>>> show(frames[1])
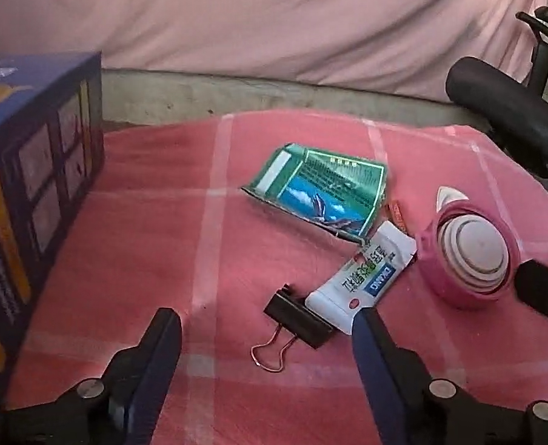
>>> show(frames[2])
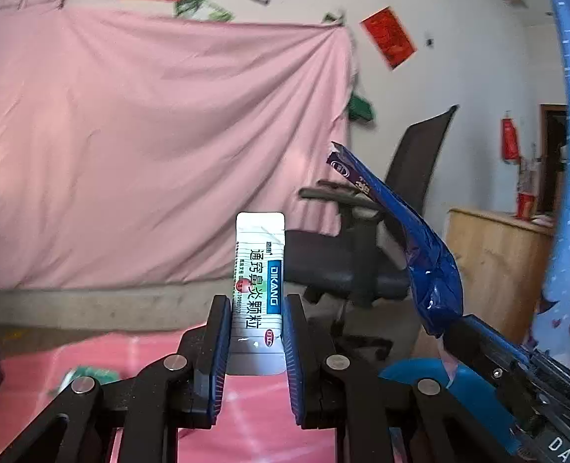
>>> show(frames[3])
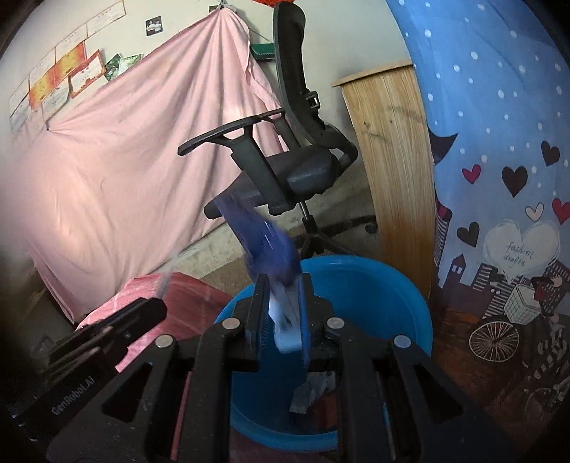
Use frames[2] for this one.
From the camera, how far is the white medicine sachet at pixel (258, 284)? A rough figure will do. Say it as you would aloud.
thirteen centimetres

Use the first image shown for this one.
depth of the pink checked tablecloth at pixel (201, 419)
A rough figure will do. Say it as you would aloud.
eleven centimetres

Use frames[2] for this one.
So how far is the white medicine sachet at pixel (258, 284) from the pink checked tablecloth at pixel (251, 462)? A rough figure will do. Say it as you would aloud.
twenty centimetres

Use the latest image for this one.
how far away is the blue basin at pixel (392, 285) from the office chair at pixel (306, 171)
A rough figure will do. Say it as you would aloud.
forty-two centimetres

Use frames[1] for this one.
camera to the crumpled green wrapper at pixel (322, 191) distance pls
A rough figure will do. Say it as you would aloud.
twenty centimetres

